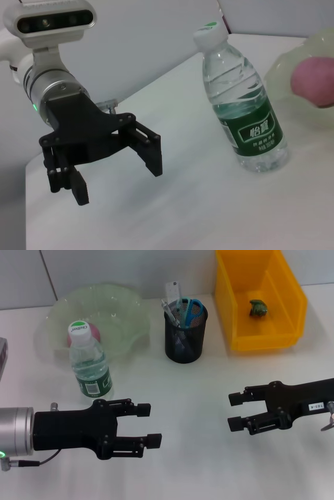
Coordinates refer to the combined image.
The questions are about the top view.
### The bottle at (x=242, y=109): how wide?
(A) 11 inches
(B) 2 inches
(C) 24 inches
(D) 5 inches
(B)

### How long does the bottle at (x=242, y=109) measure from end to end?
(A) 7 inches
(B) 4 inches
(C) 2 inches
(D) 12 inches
(A)

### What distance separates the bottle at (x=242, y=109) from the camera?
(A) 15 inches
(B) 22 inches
(A)

